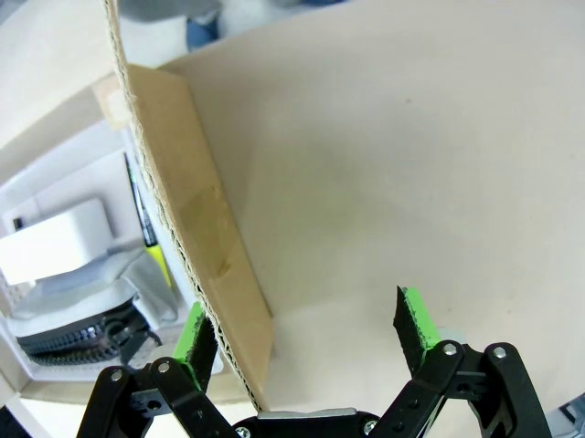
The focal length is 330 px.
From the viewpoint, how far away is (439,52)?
0.763ft

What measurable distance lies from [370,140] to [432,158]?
0.185 feet

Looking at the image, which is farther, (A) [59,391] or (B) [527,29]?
(A) [59,391]

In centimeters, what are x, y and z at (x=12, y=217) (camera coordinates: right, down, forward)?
(-34.4, -1.0, 30.1)

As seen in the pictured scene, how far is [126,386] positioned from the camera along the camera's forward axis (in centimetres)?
8.8

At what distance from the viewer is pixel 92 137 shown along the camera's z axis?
25.7 centimetres

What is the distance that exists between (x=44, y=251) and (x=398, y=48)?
1.114 feet

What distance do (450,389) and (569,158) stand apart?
0.980 feet

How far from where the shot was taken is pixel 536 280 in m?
0.288

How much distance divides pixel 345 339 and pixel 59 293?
0.279 metres

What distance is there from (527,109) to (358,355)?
0.299 m

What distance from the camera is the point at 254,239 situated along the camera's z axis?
11.63 inches

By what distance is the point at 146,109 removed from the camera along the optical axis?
0.566 ft

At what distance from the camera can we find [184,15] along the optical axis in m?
0.238

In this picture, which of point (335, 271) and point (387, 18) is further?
point (335, 271)

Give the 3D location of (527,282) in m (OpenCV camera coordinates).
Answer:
(0.250, 0.061, 0.289)

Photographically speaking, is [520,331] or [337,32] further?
[520,331]

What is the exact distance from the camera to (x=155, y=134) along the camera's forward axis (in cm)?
17.8

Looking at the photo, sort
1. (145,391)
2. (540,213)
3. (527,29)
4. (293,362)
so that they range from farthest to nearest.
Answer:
(293,362) > (540,213) > (527,29) > (145,391)

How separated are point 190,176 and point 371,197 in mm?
149

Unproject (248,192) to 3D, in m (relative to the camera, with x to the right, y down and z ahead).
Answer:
(-0.039, -0.029, 0.283)

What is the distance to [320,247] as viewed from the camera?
29.3 cm

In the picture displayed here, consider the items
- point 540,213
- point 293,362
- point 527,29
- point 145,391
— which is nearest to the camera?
point 145,391
